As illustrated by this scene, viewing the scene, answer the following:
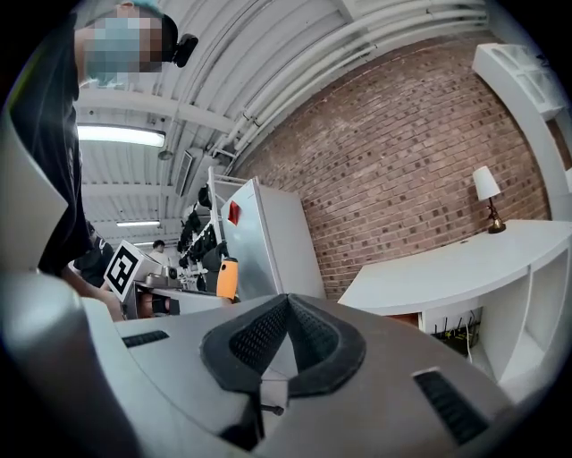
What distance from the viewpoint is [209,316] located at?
0.06 metres

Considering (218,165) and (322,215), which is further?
(218,165)

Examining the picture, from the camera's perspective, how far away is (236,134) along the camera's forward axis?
1.47m

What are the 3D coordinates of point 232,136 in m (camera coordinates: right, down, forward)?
(-0.707, -1.159, 1.483)

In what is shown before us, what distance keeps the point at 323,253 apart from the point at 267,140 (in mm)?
1619

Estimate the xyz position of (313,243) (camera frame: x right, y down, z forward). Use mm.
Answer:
(248, 169, 1293)

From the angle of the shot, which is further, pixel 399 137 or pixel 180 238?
pixel 180 238

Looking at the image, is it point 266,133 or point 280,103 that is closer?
point 280,103

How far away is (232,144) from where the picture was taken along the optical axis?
6.113 ft

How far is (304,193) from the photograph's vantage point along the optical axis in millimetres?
1336

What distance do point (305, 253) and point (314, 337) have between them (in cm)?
103.0

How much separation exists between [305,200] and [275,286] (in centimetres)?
87.9

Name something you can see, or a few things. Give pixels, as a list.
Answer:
- screwdriver [227,279]

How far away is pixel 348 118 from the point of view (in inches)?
38.90

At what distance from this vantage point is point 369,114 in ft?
2.82

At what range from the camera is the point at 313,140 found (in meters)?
1.24

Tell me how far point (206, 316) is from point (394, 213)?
1143 millimetres

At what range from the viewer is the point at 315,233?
127.3 centimetres
